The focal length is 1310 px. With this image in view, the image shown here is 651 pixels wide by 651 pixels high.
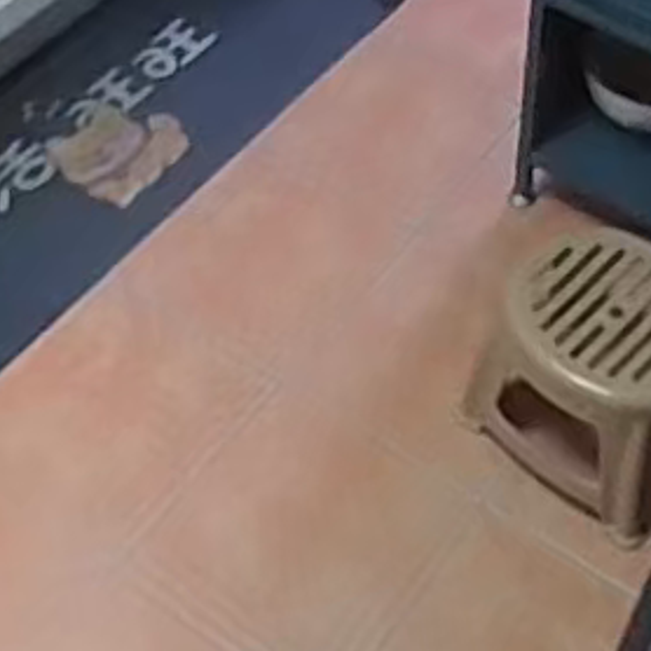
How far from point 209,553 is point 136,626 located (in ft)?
0.346

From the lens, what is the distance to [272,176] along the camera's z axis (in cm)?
177.8

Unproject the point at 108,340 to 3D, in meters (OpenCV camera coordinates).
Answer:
(-0.260, 0.015, 1.649)

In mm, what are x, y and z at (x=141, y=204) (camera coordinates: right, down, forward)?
(-243, -162, 1777)

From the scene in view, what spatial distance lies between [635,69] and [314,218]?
0.467 metres

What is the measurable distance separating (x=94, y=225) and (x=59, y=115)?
7.74 inches

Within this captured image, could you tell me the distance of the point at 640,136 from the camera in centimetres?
156.3

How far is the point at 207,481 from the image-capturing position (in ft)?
5.046

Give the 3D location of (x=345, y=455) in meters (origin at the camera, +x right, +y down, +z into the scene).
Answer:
(0.025, 0.148, 1.558)

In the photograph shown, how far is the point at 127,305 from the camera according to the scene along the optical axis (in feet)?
5.494

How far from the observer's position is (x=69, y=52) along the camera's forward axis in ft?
6.197

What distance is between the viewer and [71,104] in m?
1.852

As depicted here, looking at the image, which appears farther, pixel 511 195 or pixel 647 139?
pixel 511 195

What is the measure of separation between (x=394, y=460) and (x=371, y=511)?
0.216 feet

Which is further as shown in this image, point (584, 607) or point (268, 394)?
point (268, 394)

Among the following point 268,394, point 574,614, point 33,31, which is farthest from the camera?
point 33,31

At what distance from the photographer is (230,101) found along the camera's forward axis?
6.173 ft

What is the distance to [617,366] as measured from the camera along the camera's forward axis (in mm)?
1378

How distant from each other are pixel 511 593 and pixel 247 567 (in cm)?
28.8

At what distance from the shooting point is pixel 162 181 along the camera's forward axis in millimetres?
1799

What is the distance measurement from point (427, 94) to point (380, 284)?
12.30 inches

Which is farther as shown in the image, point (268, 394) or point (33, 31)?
point (33, 31)

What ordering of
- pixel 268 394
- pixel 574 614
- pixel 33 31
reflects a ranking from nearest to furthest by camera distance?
pixel 574 614, pixel 268 394, pixel 33 31
